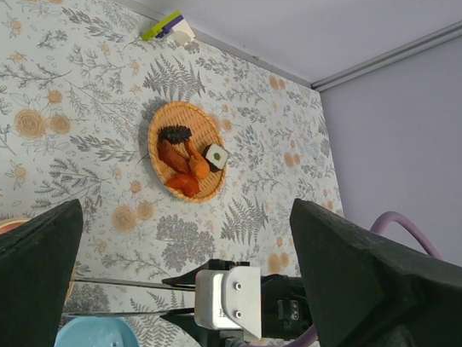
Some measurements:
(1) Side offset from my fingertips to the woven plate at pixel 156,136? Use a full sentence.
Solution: The arm's lateral step to align the jaws with the woven plate at pixel 156,136 is 5.7 cm to the left.
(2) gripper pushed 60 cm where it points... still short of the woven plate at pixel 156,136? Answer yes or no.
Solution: No
